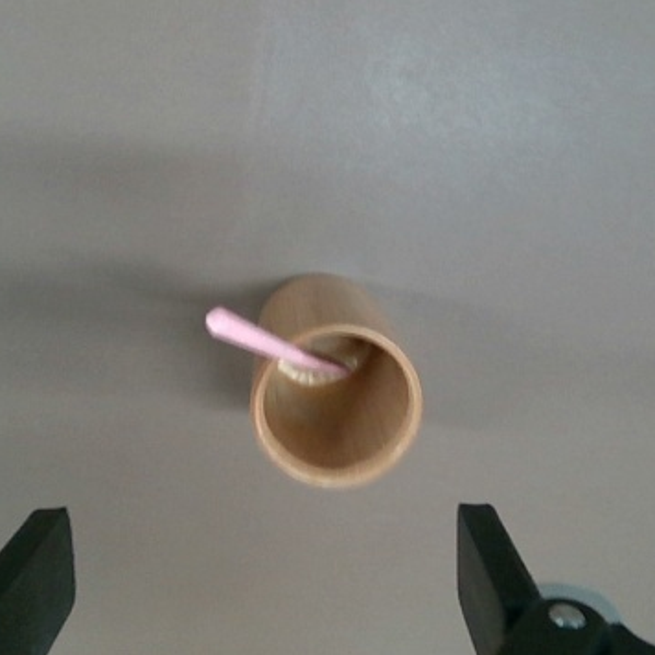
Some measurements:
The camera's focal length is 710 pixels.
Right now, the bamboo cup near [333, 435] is 232 millimeters from the gripper tips.
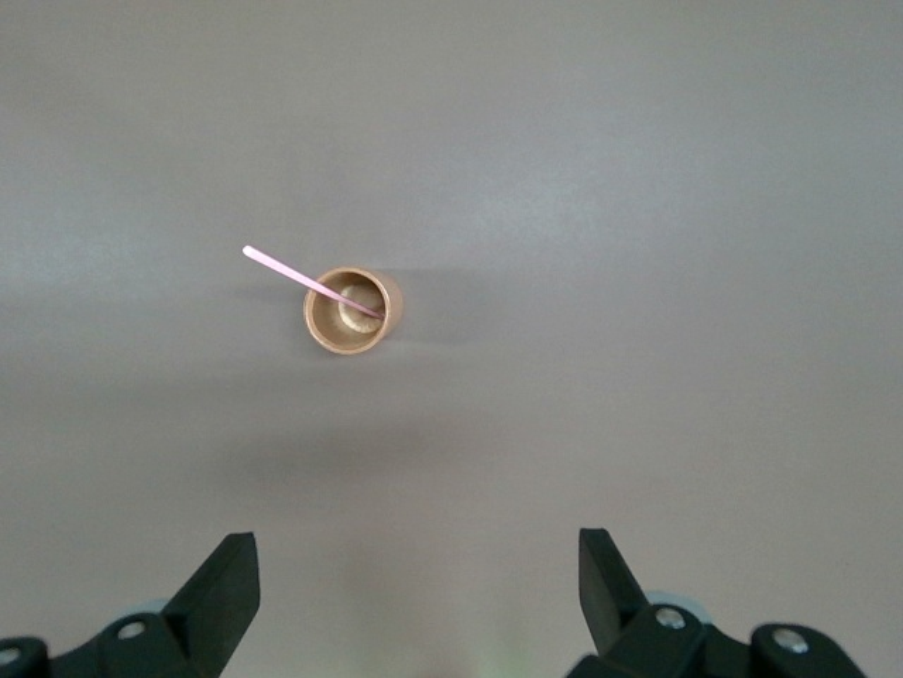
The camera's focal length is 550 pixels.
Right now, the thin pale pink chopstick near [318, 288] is 431 millimeters from the gripper tips.
